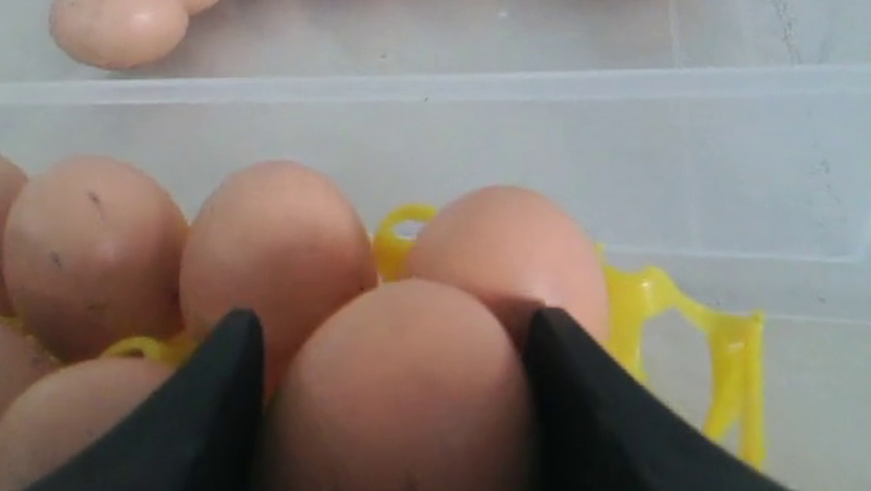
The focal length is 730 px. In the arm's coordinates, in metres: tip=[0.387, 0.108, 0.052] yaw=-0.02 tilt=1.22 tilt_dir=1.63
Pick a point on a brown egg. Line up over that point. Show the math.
Brown egg: at (395, 438)
Where the gripper would land: (397, 362)
Gap right in the picture: about 0.003 m
Gap up in the picture: about -0.024 m
Picture right, in the arm's axes = (cos(yaw), sin(yaw)) = (cos(-0.02), sin(-0.02)) = (1.000, -0.020)
Picture up, in the arm's axes = (-sin(yaw), cos(yaw)) = (0.020, 1.000)
Move = gap right * picture right + gap up * picture up = 0.003 * (1.000, -0.020) + (-0.024) * (0.020, 1.000) = (0.003, -0.024) m
New position = tip + move = (0.387, 0.108) + (0.003, -0.024) = (0.390, 0.084) m
Distance to move = sqrt(0.003^2 + (-0.024)^2) = 0.024 m
Lined up before moving (within 0.02 m)? 0.024 >= 0.02, so no
